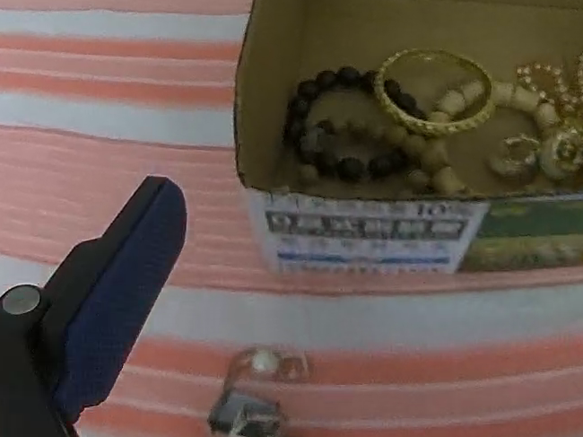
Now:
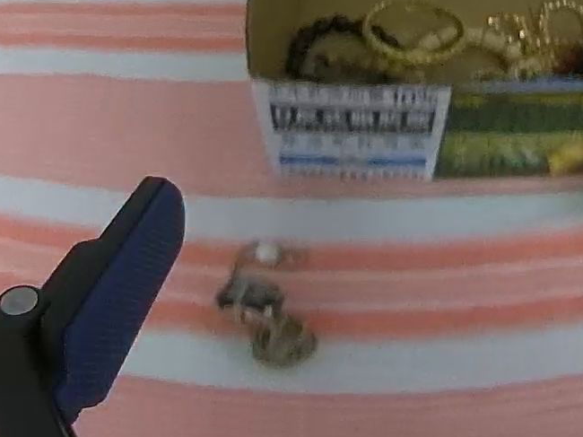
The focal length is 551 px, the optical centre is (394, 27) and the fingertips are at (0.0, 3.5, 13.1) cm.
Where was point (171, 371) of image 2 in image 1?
out of view
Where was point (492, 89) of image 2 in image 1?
[539, 197]
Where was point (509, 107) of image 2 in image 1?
[552, 213]
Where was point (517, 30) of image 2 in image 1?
[550, 86]
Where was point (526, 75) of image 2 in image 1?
[565, 152]
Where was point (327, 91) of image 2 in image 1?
[336, 203]
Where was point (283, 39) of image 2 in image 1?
[282, 97]
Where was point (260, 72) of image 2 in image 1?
[253, 165]
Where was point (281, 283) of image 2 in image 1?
[281, 398]
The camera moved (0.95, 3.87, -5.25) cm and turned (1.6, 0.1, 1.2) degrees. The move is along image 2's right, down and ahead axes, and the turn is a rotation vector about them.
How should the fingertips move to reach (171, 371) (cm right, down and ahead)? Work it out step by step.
In image 1: out of view, so can't triangulate
Depth by eye ~ 19.7 cm
Right of the camera ~ -10.0 cm
Down from the camera ~ 15.4 cm
From the fingertips = (right, down, depth) - fingertips = (-10.0, 15.4, 19.7) - (0.0, 3.5, 13.1) = (-10.0, 11.9, 6.6) cm
If I closed now, would that point be between the fingertips? no
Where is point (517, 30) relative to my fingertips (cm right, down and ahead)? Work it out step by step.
In image 1: (550, 86)
Lens distortion: small
Without the rotation = (550, 86) rotated by (-1.6, -0.1, -1.2) degrees = (551, 98)
Shift in y = 98 - 30 = 68 px
Pixels from centre = 98 - 27 = 71 px
Depth = (focal length * move down - pixels from centre * move ahead) / shift = (551 * 3.87 - 71 * (-5.25)) / 68 = (2132.37 - (-372.75)) / 68 = 2505.12 / 68 = 36.8 cm
Right of the camera ~ 8.4 cm
Down from the camera ~ 0.2 cm
From the fingertips = (right, down, depth) - fingertips = (8.4, 0.2, 36.8) - (0.0, 3.5, 13.1) = (8.4, -3.3, 23.7) cm
If I closed now, would that point be between the fingertips? no
